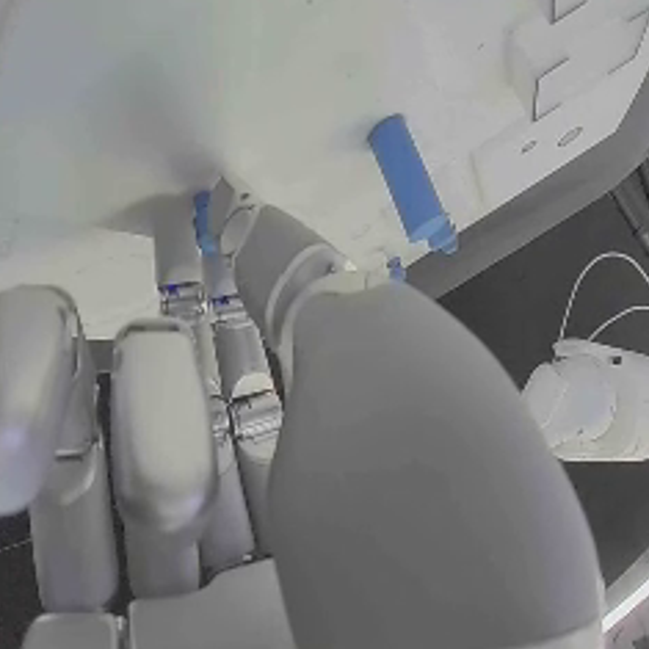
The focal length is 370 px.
viewer distance to pixel (614, 48) ... 124 millimetres.
pixel (597, 260) ↔ pixel (26, 274) distance ... 867 millimetres.
pixel (597, 260) observed depth ... 643 millimetres.
